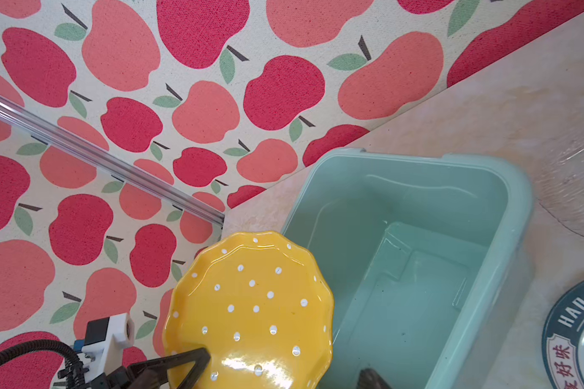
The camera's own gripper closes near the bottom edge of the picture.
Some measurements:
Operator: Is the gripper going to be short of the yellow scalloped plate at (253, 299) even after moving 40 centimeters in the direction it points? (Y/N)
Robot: N.
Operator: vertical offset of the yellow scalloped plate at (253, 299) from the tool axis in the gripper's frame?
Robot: Down: 13.0 centimeters.
